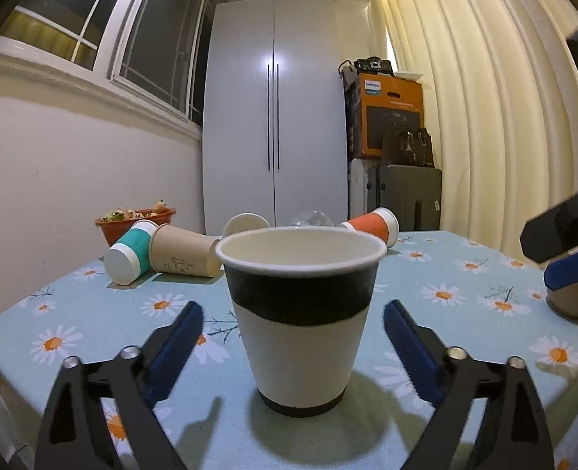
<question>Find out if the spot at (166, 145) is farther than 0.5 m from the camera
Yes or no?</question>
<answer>Yes.</answer>
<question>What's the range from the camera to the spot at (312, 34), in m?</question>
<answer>1.343 m.</answer>
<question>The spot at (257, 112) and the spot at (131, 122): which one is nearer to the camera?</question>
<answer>The spot at (131, 122).</answer>
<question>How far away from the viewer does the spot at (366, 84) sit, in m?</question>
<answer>1.179 m.</answer>
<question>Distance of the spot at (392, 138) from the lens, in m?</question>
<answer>1.143 m.</answer>
